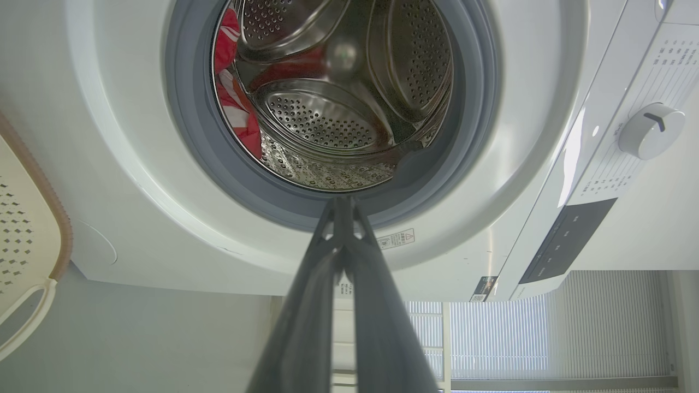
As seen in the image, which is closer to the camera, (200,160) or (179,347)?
(200,160)

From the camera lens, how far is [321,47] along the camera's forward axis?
606mm

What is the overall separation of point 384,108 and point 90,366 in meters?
0.839

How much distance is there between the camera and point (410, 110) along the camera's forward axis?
0.671 m

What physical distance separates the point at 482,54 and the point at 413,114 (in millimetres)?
429

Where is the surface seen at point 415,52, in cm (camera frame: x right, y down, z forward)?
(14.9, -29.9, 58.7)

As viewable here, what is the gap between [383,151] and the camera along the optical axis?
76.3 cm

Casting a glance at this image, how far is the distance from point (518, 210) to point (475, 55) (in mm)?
196

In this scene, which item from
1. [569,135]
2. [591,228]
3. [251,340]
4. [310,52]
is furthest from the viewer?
[251,340]

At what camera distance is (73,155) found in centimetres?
31.7

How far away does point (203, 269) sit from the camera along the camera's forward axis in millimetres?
427

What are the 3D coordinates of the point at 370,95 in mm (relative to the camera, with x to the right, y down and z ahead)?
(57, -230, 665)

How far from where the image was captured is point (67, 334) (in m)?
0.461

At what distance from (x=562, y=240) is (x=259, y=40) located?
694 millimetres

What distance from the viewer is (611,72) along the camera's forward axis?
241 millimetres

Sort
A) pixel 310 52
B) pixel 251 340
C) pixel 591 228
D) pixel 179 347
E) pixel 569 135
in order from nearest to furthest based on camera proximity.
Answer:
1. pixel 569 135
2. pixel 591 228
3. pixel 310 52
4. pixel 179 347
5. pixel 251 340

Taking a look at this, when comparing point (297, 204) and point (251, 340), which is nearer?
point (297, 204)

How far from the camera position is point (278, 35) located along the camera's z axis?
603 mm

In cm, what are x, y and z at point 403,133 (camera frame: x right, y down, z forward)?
(15.1, -14.8, 71.9)

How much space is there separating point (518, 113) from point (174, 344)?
97.7 centimetres

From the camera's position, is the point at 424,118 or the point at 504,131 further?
the point at 424,118

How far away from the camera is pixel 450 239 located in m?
0.375

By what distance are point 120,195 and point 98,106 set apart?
0.392 ft
